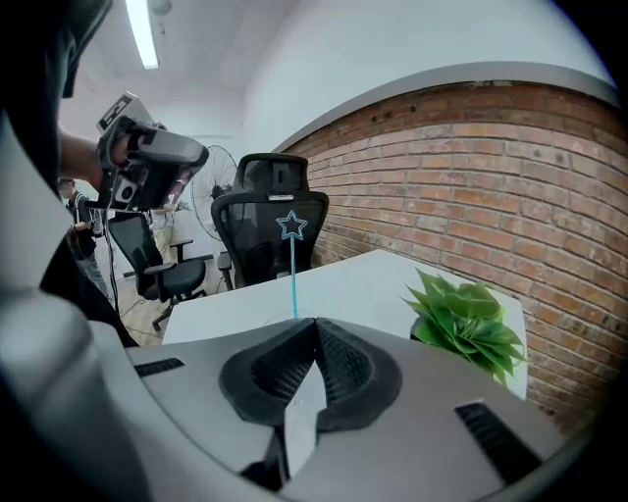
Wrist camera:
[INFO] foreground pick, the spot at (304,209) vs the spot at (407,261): spot at (407,261)
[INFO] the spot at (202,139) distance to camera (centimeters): 187.1
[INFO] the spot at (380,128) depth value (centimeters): 54.5
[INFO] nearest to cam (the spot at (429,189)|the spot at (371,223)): spot at (429,189)
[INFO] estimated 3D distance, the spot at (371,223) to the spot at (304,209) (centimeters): 33.6
